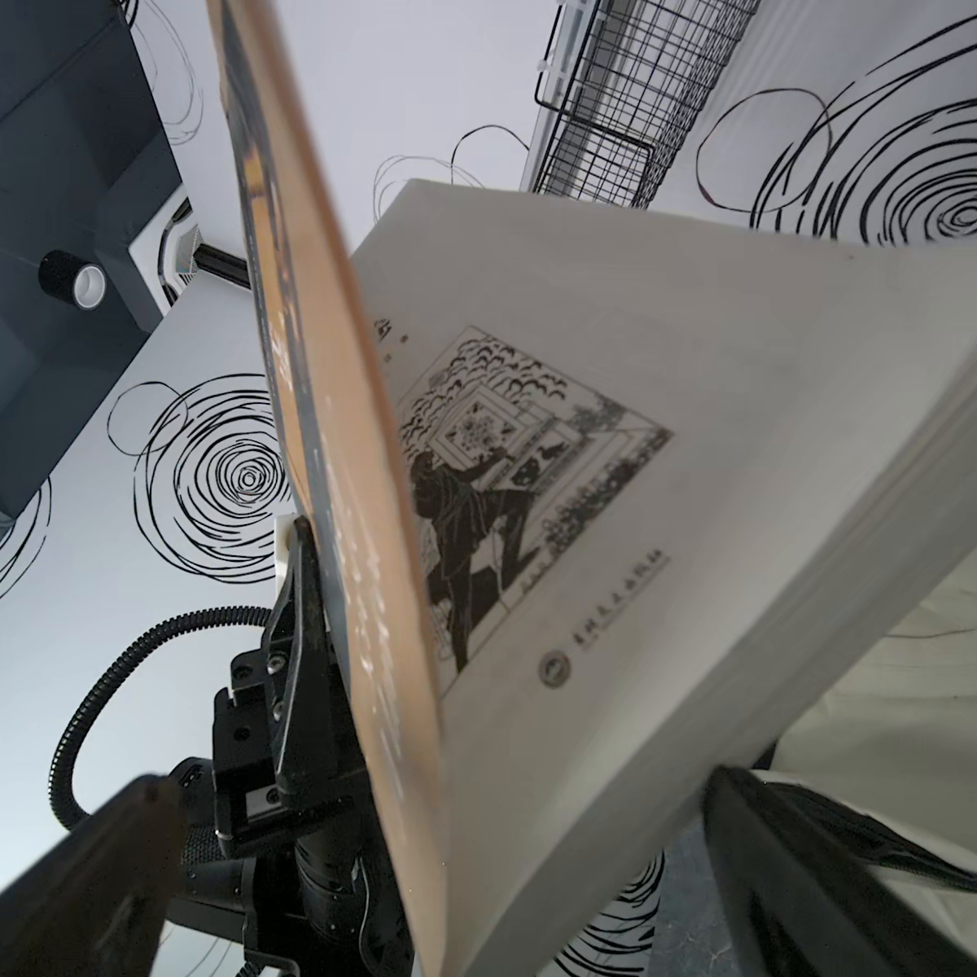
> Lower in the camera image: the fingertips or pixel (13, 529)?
the fingertips
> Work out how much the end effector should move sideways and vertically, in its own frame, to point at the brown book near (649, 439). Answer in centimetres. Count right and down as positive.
(+3.4, -5.4)
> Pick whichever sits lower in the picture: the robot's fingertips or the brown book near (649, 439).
the robot's fingertips
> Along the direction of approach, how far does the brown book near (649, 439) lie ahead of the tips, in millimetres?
23
